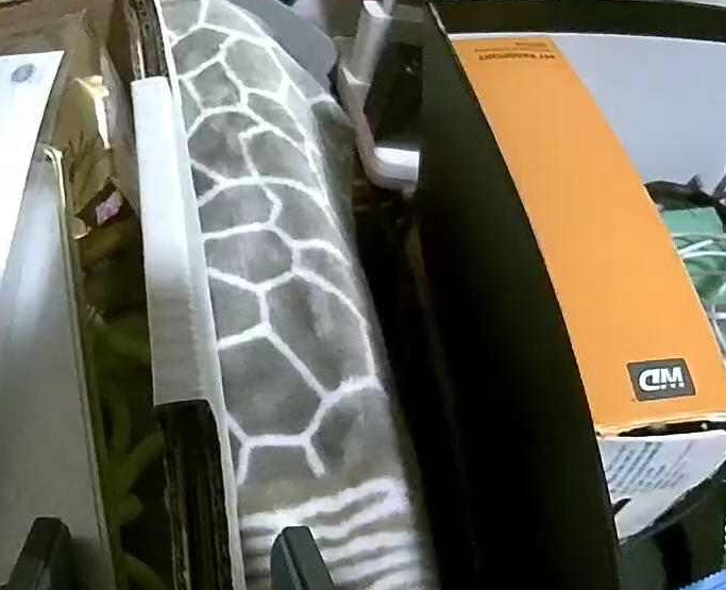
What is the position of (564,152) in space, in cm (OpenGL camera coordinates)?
(5.5, 3.8, -16.7)

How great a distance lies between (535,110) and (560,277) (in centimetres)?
6.2

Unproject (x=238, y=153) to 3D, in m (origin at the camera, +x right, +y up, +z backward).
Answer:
(-0.042, 0.050, -0.224)

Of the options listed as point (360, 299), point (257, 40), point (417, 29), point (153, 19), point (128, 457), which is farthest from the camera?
point (417, 29)

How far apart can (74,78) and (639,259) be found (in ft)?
0.52

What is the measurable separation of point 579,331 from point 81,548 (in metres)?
0.11

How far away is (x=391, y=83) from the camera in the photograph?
0.44 metres

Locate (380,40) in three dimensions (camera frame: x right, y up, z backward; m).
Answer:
(0.022, 0.193, -0.476)

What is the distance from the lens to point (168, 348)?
4.33 inches

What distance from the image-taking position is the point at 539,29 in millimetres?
206

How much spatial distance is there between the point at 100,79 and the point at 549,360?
145 millimetres

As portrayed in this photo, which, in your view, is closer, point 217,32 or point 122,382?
point 122,382

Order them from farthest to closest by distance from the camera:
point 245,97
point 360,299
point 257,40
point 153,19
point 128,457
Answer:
point 257,40 > point 245,97 > point 360,299 > point 153,19 > point 128,457

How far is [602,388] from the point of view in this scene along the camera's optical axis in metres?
0.12

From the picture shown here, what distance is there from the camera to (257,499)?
0.516ft

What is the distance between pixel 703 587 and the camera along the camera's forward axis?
150mm

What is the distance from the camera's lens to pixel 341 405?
0.17 m

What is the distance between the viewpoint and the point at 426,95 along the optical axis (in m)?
0.22

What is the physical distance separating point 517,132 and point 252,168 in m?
0.09

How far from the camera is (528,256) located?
0.467ft

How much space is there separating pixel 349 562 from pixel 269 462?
0.110 ft

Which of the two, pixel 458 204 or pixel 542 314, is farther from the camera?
pixel 458 204
